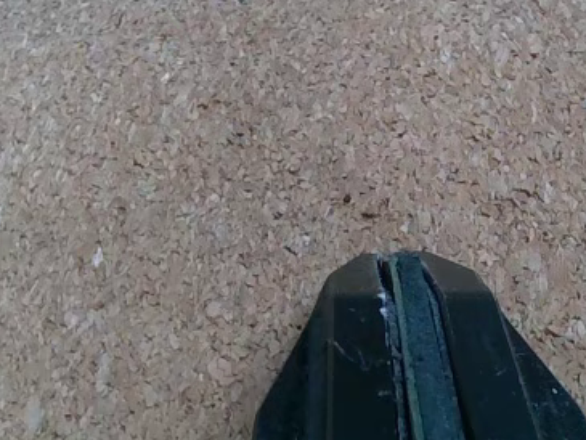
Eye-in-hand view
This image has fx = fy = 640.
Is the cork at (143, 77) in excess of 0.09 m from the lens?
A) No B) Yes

B

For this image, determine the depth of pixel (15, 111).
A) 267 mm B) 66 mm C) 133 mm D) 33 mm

C

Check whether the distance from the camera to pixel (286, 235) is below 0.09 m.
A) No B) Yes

A

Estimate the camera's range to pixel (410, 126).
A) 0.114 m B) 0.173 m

A

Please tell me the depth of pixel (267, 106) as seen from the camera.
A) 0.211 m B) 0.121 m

B

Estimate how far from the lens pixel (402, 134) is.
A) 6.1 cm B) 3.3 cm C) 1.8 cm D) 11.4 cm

D

